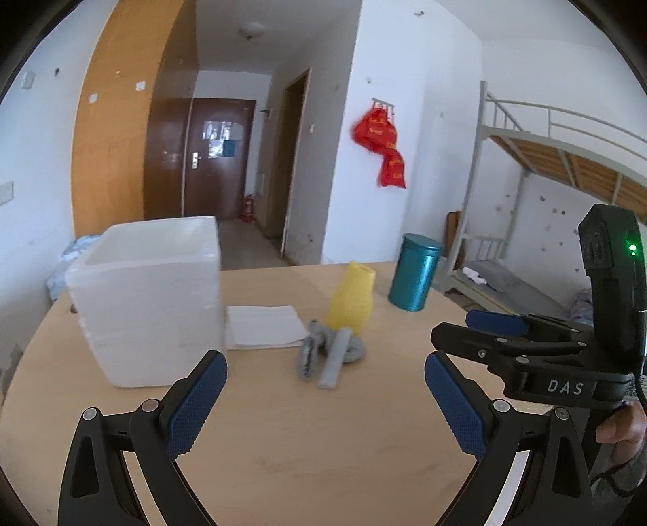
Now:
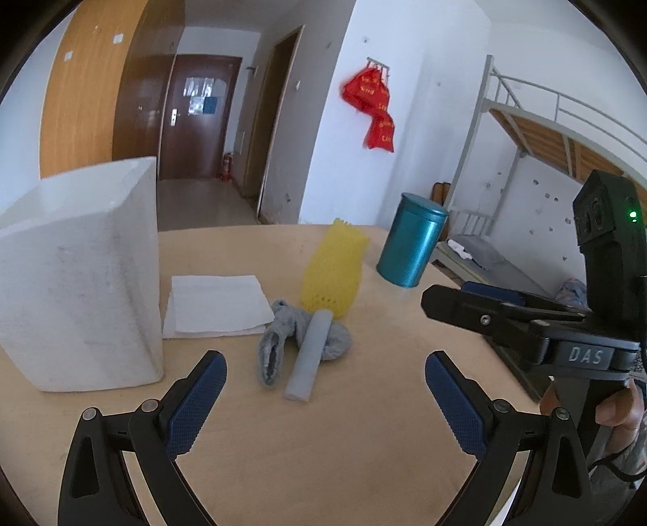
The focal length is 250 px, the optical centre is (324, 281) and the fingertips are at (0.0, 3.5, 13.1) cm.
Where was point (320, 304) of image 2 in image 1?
[342, 324]
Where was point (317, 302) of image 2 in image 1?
[340, 323]
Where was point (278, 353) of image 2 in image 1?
[313, 355]
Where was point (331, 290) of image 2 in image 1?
[350, 314]
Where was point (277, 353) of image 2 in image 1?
[312, 355]
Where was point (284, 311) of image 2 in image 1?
[317, 326]
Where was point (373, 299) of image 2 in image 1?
[384, 320]
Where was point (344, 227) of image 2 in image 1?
[357, 267]
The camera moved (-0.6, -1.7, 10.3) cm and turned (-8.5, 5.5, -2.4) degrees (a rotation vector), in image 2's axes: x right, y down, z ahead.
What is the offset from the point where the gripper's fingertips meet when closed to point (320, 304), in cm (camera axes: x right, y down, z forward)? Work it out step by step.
Match in image 1: (342, 324)
Lens distortion: small
With the camera's turn undone = (342, 324) rotated by (8.5, -5.5, 2.4) degrees = (317, 287)
Parallax in y = 287 − 304 = -17 px
Pixels from centre = 287 − 281 = 6 px
Depth = (focal length × move down − pixels from centre × move ahead) ÷ parallax = (250 × (-1.7) − 6 × 10.3) ÷ (-17) = (-425 − 61.8) ÷ (-17) = -486.8 ÷ (-17) = 28.6 cm
Right of the camera = (x − centre x) × depth ÷ focal length = (320 − 324) × 28.6 ÷ 250 = -0.5 cm
Down from the camera = (y − centre y) × depth ÷ focal length = (304 − 281) × 28.6 ÷ 250 = 2.6 cm
From the fingertips = (right, down, depth) − fingertips = (-0.5, 2.6, 28.6) − (0.0, 3.5, 13.1) = (-0.5, -0.9, 15.5) cm
Between the fingers? no
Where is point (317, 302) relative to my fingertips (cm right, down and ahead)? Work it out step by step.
Match in image 1: (340, 323)
Lens distortion: small
With the camera's turn undone = (340, 323) rotated by (8.5, -5.5, 2.4) degrees = (315, 286)
Parallax in y = 286 − 302 = -16 px
Pixels from centre = 286 − 281 = 5 px
Depth = (focal length × move down − pixels from centre × move ahead) ÷ parallax = (250 × (-1.7) − 5 × 10.3) ÷ (-16) = (-425 − 51.5) ÷ (-16) = -476.5 ÷ (-16) = 29.8 cm
Right of the camera = (x − centre x) × depth ÷ focal length = (317 − 324) × 29.8 ÷ 250 = -0.8 cm
Down from the camera = (y − centre y) × depth ÷ focal length = (302 − 281) × 29.8 ÷ 250 = 2.5 cm
From the fingertips = (right, down, depth) − fingertips = (-0.8, 2.5, 29.8) − (0.0, 3.5, 13.1) = (-0.8, -1.0, 16.7) cm
Between the fingers? no
